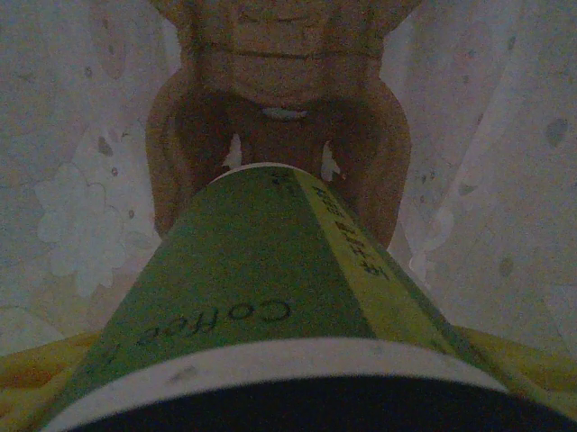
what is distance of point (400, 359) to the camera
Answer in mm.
Its depth is about 49 millimeters.
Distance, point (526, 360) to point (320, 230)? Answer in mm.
Just about 49 millimeters.
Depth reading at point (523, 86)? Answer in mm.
Close to 165 millimeters.
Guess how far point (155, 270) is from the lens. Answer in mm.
Close to 82 millimeters.
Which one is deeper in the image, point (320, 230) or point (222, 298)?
Point (320, 230) is more distant.
